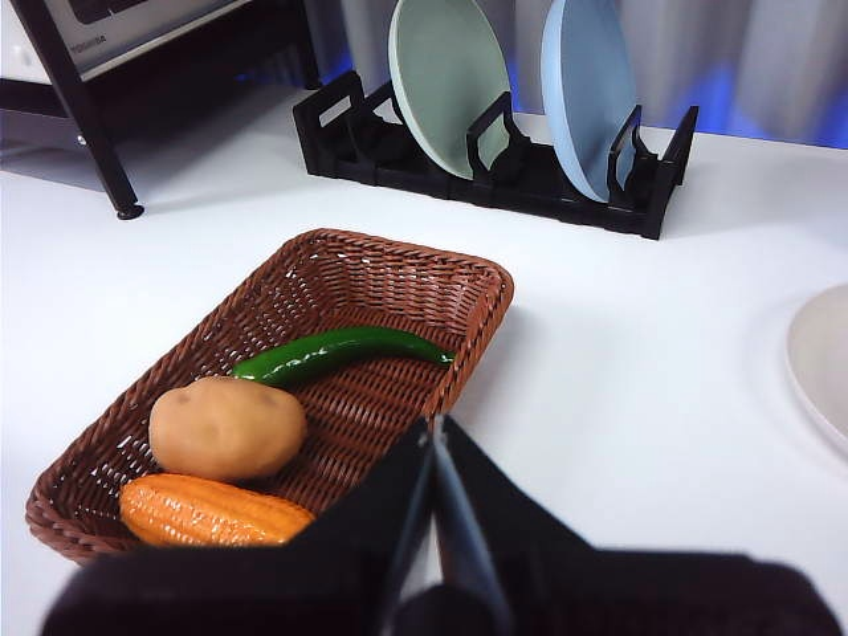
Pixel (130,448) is 2 inches above the tabletop.
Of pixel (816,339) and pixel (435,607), pixel (816,339) is lower.
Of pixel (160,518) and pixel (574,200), pixel (574,200) is lower.
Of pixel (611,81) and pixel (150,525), pixel (150,525) is lower.
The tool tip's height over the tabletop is 9 inches.
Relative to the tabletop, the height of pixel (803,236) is 0 inches.
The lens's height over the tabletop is 13 inches.
